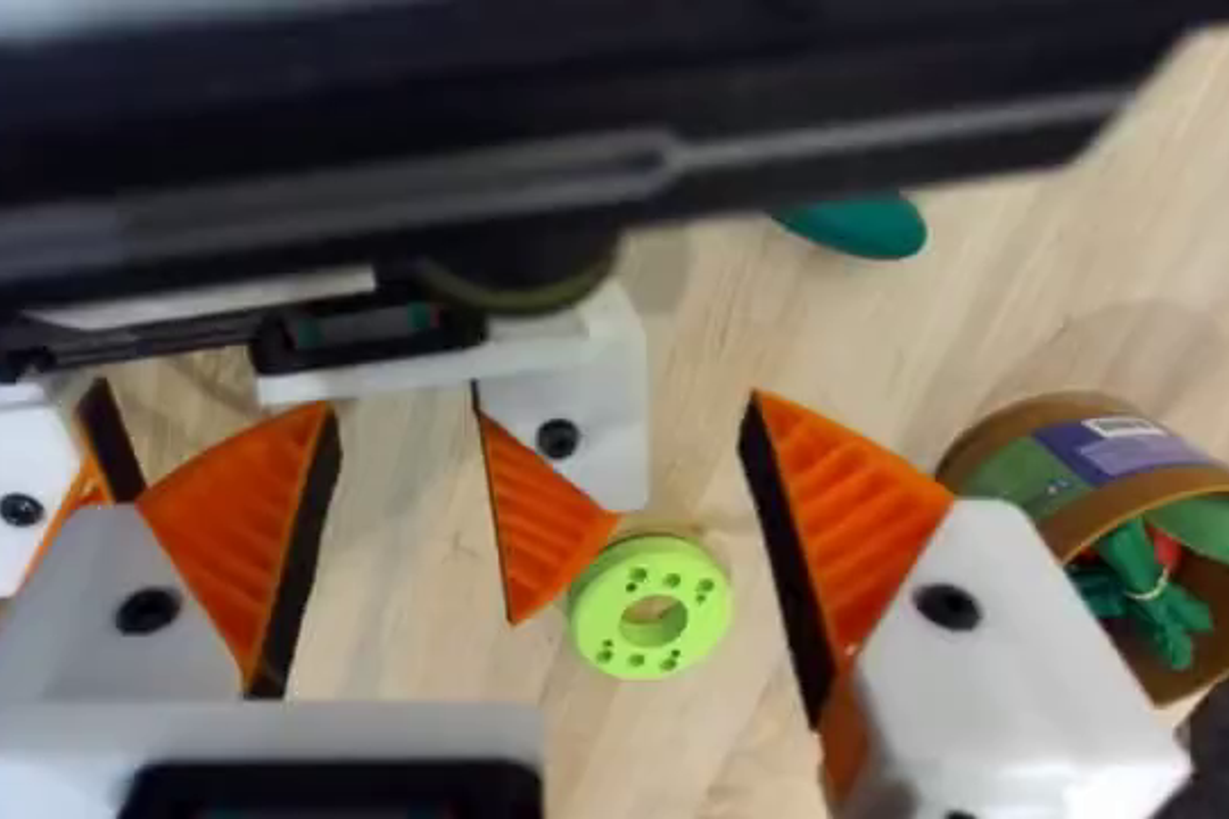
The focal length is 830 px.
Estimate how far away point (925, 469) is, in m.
0.450
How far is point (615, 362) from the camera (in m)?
0.210
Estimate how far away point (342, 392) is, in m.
0.199
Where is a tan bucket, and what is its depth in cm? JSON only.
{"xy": [1095, 492], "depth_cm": 36.3}
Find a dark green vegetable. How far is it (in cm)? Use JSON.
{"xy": [854, 224], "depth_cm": 34.9}
